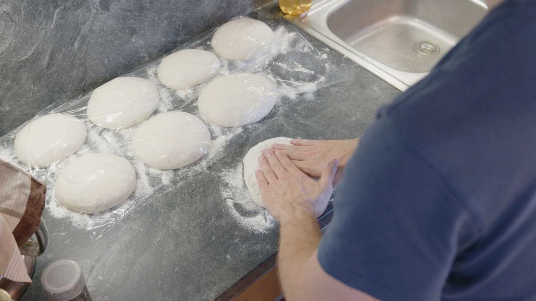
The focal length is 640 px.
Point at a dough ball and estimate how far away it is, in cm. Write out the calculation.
Pixel: (95, 182)
Opposite edges: (55, 192), (134, 173)
Size in pixels = sqrt((134 - 55)^2 + (192 - 173)^2) = 81 px
True size ≈ 18.5 cm
Depth = focal length * true size / size in pixels = 640 * 18.5 / 81 = 146.2 cm
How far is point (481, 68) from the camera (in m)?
0.844
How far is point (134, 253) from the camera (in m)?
1.365
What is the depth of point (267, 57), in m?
1.781
